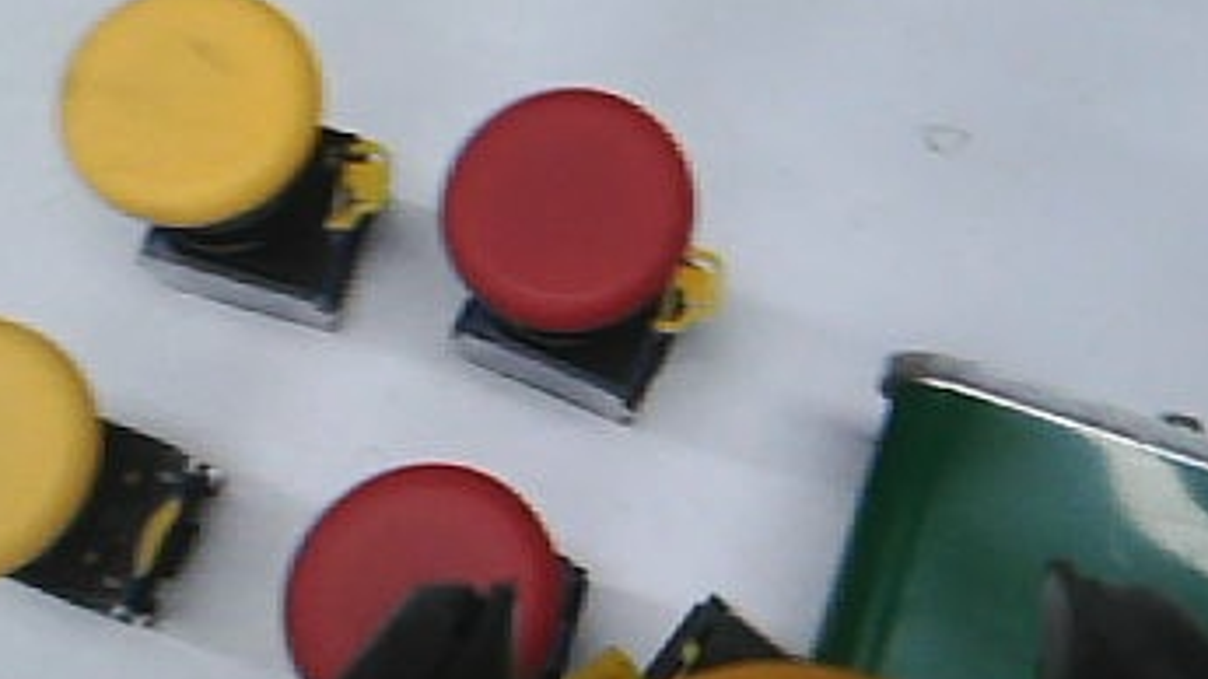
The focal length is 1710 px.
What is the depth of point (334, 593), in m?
0.236
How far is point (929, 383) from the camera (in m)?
0.258
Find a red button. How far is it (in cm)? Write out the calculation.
Pixel: (572, 190)
Edges: (442, 210), (691, 210)
Apparent size = 691 - 442 = 249 px
Actual size ≈ 3.7 cm
Depth = focal length × actual size / apparent size = 1710 × 3.7 / 249 = 25.4 cm
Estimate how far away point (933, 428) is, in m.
0.256
